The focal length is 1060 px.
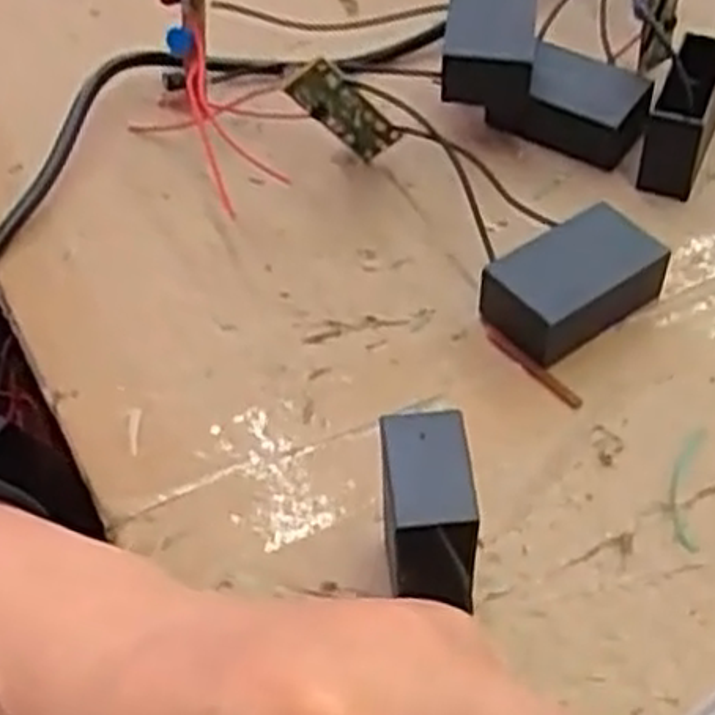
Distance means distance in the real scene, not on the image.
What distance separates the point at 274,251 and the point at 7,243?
0.080 m

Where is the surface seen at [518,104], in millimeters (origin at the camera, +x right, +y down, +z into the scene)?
(53, -80, 355)

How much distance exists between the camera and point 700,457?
272mm

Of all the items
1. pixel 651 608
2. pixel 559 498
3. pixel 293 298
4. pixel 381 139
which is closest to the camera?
pixel 651 608

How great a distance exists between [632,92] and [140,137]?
0.160 meters

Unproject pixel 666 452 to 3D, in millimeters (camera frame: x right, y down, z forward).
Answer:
(82, 25, 274)

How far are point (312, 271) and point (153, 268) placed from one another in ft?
0.156

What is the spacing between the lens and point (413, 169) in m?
0.354

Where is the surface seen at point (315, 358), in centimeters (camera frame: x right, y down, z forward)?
(-1.1, 0.1, 30.5)

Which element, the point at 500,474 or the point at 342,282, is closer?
the point at 500,474

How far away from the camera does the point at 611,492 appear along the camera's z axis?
26.9 cm

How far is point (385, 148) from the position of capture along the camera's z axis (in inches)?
14.09

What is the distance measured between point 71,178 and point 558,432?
0.182 metres

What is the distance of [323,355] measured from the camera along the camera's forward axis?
1.001ft

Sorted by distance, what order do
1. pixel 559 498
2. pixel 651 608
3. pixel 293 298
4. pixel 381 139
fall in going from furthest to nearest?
pixel 381 139 > pixel 293 298 > pixel 559 498 > pixel 651 608

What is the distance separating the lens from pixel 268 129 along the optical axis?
37.0cm

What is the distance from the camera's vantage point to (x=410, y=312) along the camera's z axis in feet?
1.034

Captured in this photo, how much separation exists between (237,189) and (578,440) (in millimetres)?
145

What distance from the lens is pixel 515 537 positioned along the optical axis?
261 mm

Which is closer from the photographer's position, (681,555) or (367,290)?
(681,555)

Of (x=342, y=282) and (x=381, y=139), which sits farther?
(x=381, y=139)

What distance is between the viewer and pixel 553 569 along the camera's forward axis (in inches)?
9.99
